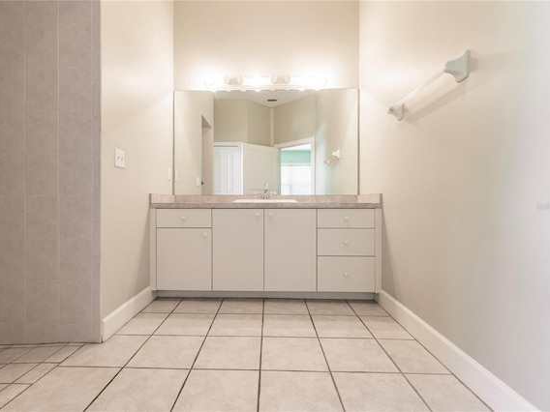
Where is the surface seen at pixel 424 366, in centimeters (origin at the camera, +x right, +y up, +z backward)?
(67, -72, -134)

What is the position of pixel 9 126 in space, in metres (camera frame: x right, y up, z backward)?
(-1.36, 0.41, -1.42)

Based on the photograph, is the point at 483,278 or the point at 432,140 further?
the point at 432,140

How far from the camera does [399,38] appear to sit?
1832 mm

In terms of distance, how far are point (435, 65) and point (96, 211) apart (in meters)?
1.84

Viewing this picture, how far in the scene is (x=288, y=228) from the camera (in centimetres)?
223

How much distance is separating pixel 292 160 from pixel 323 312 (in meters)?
1.36

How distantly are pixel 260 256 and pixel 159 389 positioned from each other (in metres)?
1.21

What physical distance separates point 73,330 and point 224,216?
1.15m

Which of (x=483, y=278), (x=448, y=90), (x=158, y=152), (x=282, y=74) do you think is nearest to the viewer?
(x=483, y=278)

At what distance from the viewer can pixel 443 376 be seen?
1.26 metres

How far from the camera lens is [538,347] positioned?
0.90 meters

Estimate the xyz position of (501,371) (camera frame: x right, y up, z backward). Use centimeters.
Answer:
(78, -57, -104)

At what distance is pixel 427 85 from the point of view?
1394 mm

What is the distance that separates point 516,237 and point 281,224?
4.74ft

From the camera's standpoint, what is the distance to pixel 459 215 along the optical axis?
4.14 feet

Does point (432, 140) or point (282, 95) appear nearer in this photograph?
point (432, 140)

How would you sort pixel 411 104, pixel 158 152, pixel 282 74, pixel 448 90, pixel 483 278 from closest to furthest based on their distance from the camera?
pixel 483 278
pixel 448 90
pixel 411 104
pixel 158 152
pixel 282 74

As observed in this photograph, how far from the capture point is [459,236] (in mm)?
1263

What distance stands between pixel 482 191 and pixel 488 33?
578 millimetres

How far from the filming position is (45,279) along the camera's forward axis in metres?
1.44

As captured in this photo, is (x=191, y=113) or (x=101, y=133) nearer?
(x=101, y=133)

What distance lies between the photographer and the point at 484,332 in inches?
43.9
